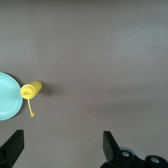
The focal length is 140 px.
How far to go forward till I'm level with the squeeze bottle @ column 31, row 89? approx. 26.1 cm
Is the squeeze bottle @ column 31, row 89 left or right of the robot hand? left
